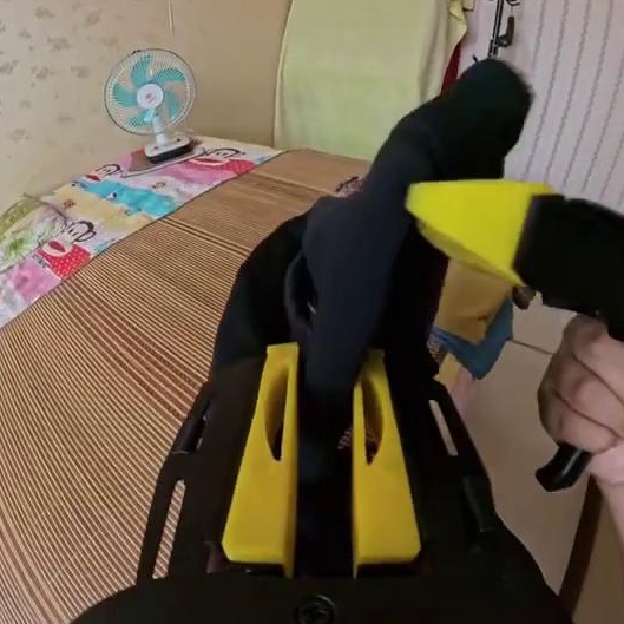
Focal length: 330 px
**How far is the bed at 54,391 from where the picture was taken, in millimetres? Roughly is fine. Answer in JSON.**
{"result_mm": 440}

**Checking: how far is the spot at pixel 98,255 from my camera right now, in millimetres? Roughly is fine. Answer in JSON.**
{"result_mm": 733}

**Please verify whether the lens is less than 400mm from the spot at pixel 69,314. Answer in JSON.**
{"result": false}

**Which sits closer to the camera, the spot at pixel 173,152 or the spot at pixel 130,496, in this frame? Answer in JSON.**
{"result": "spot at pixel 130,496"}

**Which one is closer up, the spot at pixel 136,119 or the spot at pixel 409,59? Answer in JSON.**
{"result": "spot at pixel 136,119"}

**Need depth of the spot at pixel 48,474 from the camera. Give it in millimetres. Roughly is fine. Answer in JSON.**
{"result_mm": 339}

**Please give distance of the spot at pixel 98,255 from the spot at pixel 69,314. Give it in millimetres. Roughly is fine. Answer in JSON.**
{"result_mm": 217}

